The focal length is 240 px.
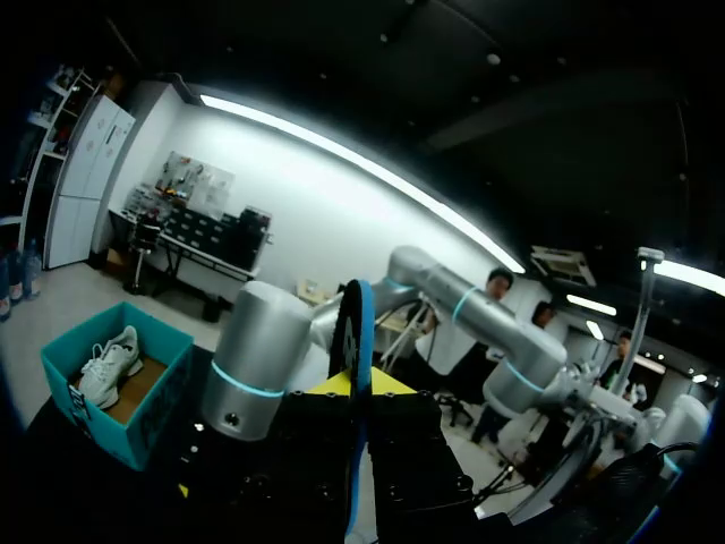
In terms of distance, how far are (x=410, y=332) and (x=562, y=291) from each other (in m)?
3.75

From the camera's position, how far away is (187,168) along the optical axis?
90.88 inches

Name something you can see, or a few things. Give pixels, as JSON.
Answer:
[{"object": "box", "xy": [142, 425]}, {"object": "insole", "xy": [357, 375]}]

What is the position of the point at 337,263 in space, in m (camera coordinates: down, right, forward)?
(-0.193, -0.348, 3.177)

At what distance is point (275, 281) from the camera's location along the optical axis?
296.5 centimetres

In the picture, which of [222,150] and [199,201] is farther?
[222,150]

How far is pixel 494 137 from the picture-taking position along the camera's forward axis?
2100 mm

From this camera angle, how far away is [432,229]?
140.74 inches

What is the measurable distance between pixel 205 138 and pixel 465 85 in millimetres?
3210

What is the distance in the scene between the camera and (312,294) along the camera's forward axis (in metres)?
2.75

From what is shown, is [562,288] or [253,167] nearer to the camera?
[253,167]

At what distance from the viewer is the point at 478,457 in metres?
1.77

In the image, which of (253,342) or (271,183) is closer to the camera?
(253,342)

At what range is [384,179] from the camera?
293.0 cm

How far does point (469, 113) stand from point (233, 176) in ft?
9.10

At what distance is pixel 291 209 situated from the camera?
9.422 feet

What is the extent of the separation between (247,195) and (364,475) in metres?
3.16

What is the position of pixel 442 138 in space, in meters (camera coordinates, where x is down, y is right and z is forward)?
(-1.520, 0.865, 2.197)
